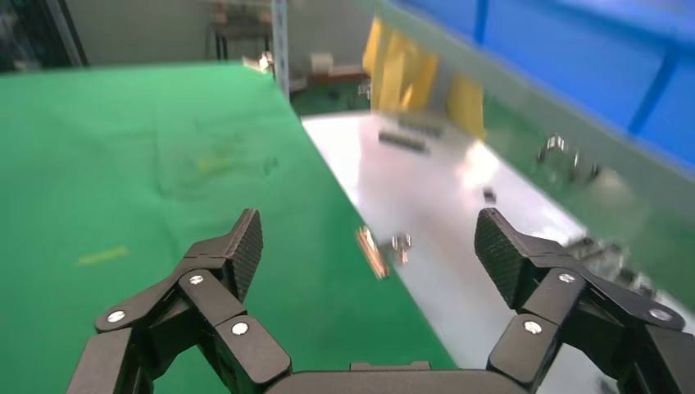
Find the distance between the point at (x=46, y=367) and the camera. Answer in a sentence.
The estimated depth of the point at (x=46, y=367) from the camera is 318 mm.
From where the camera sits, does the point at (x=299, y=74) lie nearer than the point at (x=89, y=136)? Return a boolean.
False
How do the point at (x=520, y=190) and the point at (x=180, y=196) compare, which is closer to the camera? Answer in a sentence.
Of the point at (x=520, y=190) and the point at (x=180, y=196), the shallower in depth is the point at (x=180, y=196).
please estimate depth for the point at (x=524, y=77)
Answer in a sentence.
Measured from the camera, the point at (x=524, y=77) is 229 mm away.
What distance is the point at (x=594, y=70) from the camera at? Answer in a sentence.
The point at (x=594, y=70) appears at a camera distance of 188 mm.
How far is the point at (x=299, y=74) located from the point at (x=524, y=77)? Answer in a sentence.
Going straight from the point at (x=299, y=74) to the point at (x=524, y=77) covers 2368 mm.
